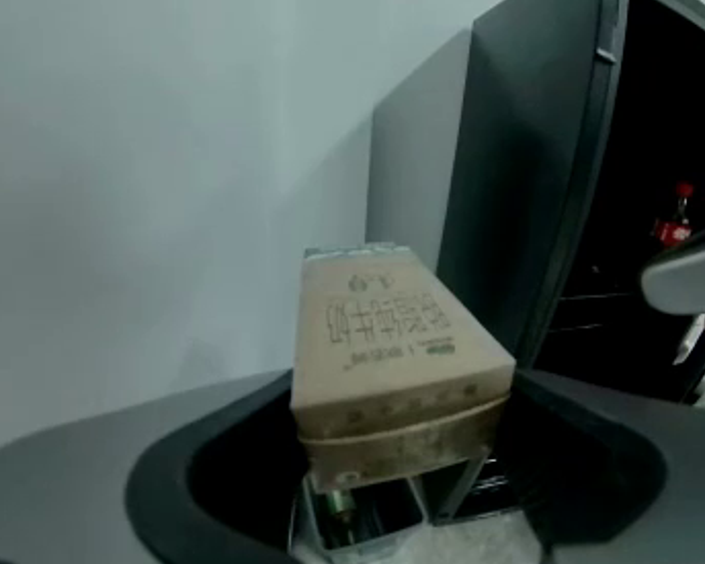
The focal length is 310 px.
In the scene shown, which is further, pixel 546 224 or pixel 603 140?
pixel 546 224

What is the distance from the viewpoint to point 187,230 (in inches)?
10.27

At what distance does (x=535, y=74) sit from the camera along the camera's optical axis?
10.25 inches

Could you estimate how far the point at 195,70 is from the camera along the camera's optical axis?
21.5 cm

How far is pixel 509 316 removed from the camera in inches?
14.50

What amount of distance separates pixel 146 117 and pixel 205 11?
0.401ft

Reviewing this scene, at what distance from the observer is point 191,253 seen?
27.2 cm

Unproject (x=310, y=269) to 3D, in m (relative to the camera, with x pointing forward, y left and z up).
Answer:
(0.149, 0.020, 0.006)

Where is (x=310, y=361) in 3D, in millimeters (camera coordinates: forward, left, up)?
(104, 14, -27)

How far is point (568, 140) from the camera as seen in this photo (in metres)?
0.23

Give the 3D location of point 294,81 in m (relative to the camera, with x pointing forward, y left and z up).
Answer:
(0.427, 0.102, 0.315)

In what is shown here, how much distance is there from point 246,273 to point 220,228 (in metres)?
0.10

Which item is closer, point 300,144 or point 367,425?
point 367,425

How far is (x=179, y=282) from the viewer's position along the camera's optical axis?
0.26 m

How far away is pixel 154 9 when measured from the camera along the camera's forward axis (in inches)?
5.66

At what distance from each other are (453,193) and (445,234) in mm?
92

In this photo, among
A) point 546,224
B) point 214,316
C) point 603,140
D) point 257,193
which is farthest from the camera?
point 257,193

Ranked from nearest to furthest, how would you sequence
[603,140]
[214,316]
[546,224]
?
[603,140] → [546,224] → [214,316]

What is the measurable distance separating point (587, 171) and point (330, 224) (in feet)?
1.39

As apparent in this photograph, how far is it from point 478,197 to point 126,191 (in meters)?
0.45

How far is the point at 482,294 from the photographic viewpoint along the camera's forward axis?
0.45 meters

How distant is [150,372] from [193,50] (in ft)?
0.85

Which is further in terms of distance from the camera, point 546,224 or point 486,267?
point 486,267
